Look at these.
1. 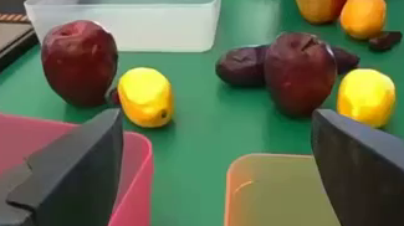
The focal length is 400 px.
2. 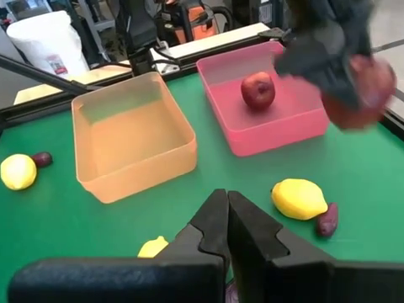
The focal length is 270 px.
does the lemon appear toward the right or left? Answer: left
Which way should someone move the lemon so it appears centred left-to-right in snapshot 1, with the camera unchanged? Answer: left
